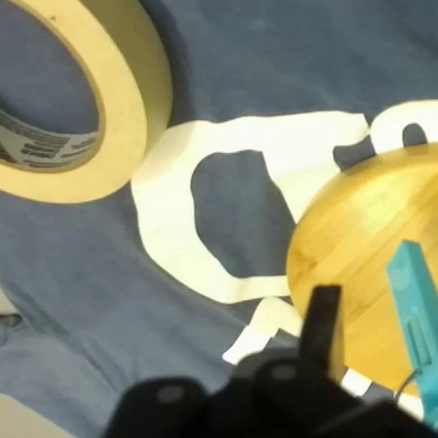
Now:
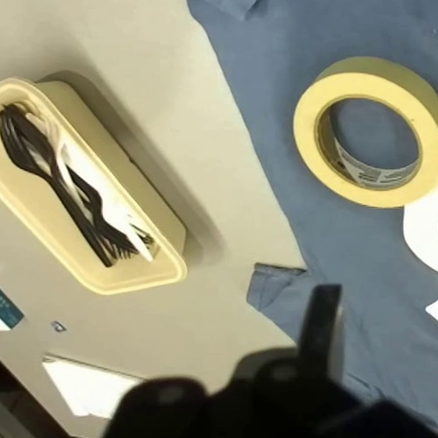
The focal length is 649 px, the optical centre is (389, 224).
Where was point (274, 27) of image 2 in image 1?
out of view
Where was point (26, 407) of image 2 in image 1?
out of view
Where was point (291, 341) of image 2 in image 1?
[56, 417]
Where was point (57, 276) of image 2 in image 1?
out of view
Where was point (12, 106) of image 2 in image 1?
out of view
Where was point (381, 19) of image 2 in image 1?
out of view
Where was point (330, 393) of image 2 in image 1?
on the gripper
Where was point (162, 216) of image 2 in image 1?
out of view
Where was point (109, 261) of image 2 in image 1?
out of view
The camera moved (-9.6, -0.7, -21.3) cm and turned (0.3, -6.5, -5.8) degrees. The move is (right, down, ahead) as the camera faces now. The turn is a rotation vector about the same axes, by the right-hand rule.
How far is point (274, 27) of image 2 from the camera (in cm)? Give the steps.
Match in image 1: out of view, so can't triangulate
Estimated depth ≈ 45.3 cm
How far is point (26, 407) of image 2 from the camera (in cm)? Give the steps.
Match in image 1: out of view, so can't triangulate
Estimated depth ≈ 122.2 cm
